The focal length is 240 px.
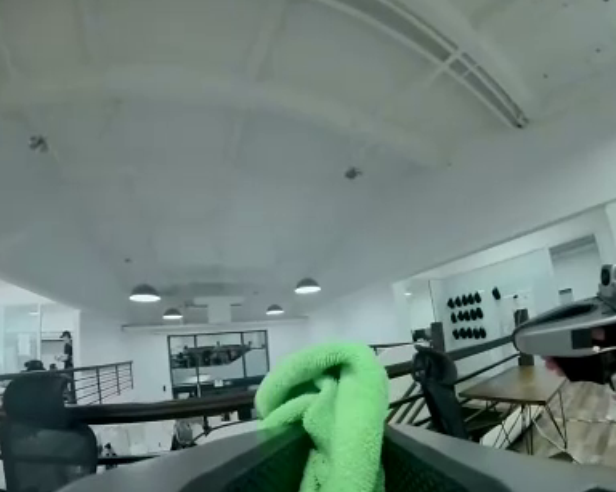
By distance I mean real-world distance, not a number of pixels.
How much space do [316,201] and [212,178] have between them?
171.4 centimetres

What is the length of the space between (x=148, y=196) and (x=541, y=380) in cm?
512.0

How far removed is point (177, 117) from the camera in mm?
2578

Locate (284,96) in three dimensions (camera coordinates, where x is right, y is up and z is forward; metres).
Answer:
(-0.268, 1.601, 2.520)

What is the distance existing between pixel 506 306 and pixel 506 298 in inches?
6.42

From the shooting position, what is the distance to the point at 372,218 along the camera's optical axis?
467.7cm

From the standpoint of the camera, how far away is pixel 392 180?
3861 millimetres

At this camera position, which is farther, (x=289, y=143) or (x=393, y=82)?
(x=289, y=143)

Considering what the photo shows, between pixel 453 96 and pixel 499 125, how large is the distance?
0.874m

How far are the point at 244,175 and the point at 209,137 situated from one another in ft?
2.675

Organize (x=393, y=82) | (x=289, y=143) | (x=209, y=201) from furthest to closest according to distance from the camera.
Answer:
(x=209, y=201), (x=289, y=143), (x=393, y=82)

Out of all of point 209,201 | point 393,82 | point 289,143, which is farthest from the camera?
point 209,201

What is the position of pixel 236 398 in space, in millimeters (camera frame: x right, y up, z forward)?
(-326, -637, 895)

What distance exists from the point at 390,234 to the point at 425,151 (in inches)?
62.49

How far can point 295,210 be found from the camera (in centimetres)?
446.8

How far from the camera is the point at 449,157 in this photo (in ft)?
10.713

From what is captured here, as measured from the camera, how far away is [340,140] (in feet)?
10.229

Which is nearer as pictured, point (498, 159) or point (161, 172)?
point (498, 159)

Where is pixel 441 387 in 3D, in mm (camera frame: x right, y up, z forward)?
(506, -519, 723)

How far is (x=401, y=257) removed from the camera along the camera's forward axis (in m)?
4.003

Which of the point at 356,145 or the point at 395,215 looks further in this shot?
the point at 395,215

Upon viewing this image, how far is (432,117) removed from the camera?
271.3cm

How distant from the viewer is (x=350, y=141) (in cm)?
314.2
